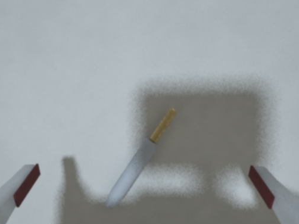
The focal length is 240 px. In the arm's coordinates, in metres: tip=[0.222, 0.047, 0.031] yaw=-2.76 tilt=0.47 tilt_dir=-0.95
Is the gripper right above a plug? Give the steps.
Plug: pixel (138, 162)
Going straight down, the gripper lands at: (150, 162)
Offset right in the picture ≈ -0.004 m
Offset up in the picture ≈ 0.001 m
Picture right, in the arm's axes = (cos(yaw), sin(yaw)) = (cos(-2.76), sin(-2.76)) = (-0.928, -0.372)
Picture up, in the arm's axes = (-sin(yaw), cos(yaw)) = (0.372, -0.928)
Move = offset right · picture right + offset up · picture up = -0.004 · (-0.928, -0.372) + 0.001 · (0.372, -0.928) = (0.004, 0.001) m
Goal = tip + move = (0.222, 0.047) + (0.004, 0.001) = (0.226, 0.048) m
Length of the move = √(0.004² + 0.001²) = 0.004 m
Lined up (within 0.02 m)? 0.004 < 0.02, so yes
